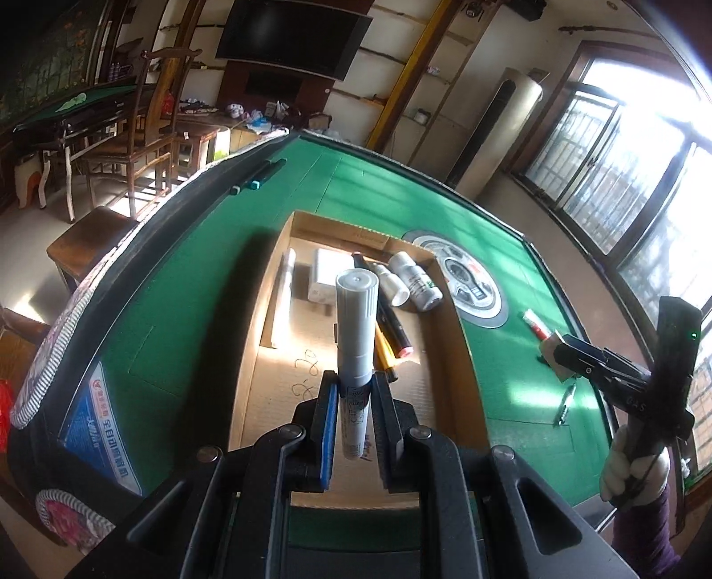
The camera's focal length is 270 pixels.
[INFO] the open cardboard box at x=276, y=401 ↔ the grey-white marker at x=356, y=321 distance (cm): 13
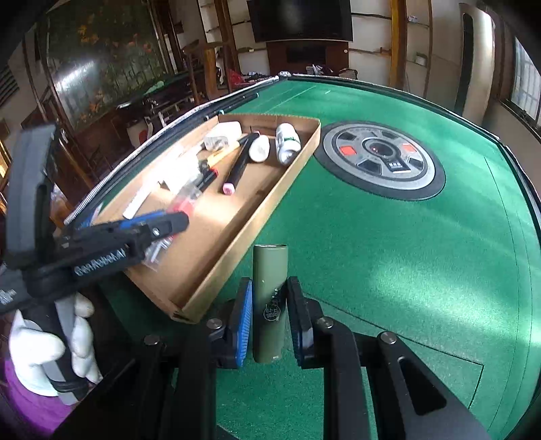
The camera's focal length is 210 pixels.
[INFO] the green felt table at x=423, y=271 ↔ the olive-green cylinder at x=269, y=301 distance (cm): 15
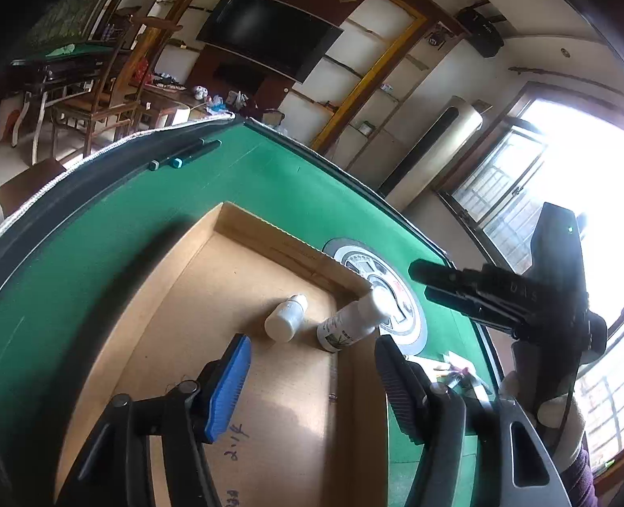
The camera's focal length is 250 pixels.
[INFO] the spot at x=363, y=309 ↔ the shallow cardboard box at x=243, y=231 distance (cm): 15
